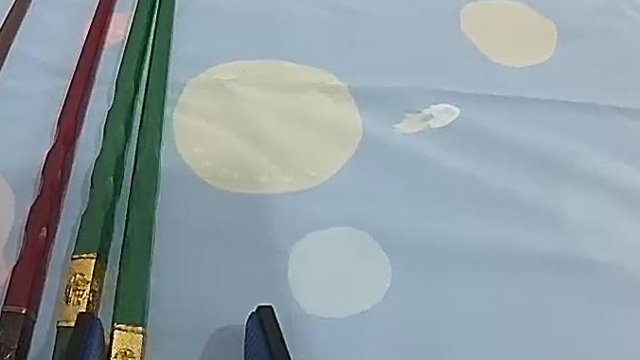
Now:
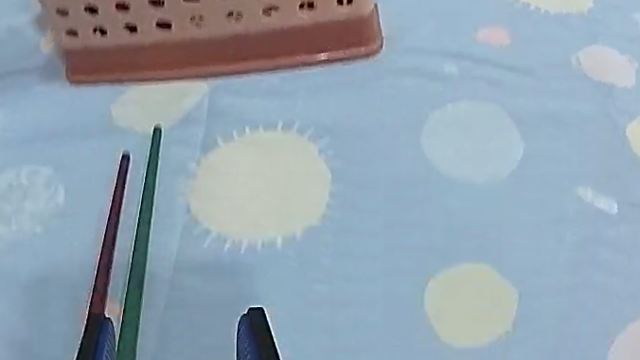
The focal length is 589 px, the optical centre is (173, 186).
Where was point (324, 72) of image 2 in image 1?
out of view
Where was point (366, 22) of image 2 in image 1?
out of view
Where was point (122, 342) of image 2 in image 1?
[130, 41]
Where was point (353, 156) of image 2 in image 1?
out of view
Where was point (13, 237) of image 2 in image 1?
out of view
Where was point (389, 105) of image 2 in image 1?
out of view
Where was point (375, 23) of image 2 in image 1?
out of view
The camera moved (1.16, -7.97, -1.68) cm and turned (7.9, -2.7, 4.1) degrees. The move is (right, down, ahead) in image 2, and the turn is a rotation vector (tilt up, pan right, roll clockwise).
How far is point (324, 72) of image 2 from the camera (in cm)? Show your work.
Same point in image 1: out of view, so can't triangulate
Estimated depth ≈ 29.1 cm
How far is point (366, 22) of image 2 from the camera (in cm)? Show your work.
Same point in image 1: out of view, so can't triangulate
Estimated depth ≈ 28.4 cm
